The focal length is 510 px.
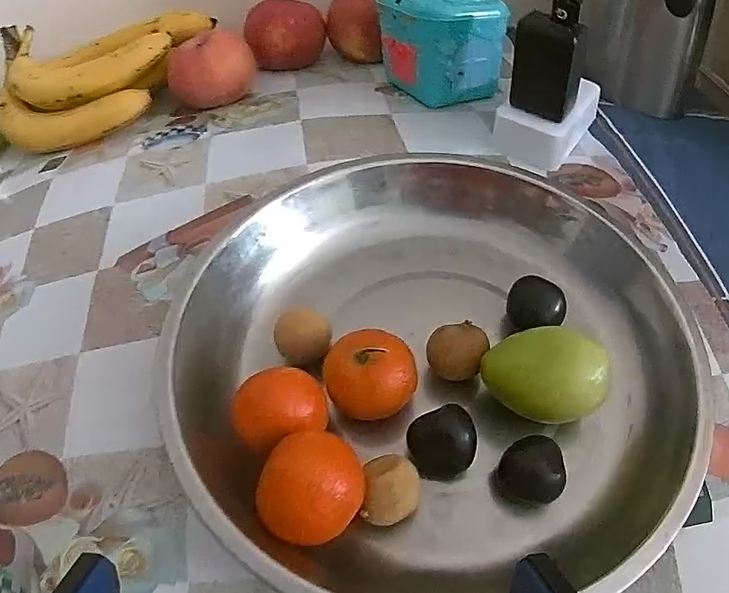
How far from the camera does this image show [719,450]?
192 millimetres

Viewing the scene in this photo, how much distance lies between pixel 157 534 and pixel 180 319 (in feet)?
0.30

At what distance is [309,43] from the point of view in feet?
1.37

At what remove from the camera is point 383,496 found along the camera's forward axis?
0.17 metres

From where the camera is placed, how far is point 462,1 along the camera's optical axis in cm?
32.4

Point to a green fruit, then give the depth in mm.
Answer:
(545, 374), 185 mm

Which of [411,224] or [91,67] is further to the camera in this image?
[91,67]

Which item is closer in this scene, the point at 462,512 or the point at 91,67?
the point at 462,512

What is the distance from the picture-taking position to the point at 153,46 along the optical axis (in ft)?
1.23

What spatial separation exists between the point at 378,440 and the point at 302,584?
7.6 centimetres

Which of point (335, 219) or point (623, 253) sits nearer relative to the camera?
point (623, 253)

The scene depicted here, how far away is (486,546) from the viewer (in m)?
0.17

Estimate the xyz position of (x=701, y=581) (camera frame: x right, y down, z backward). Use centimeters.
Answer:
(14.7, 10.6, -15.4)

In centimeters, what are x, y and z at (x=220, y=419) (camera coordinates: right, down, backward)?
(-6.0, 5.0, -20.0)

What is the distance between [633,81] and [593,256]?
261 millimetres

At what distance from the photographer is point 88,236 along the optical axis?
30.3 centimetres

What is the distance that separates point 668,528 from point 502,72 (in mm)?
400

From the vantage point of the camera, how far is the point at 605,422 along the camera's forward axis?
0.20m

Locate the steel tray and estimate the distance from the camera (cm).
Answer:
(628, 246), 23.2 cm
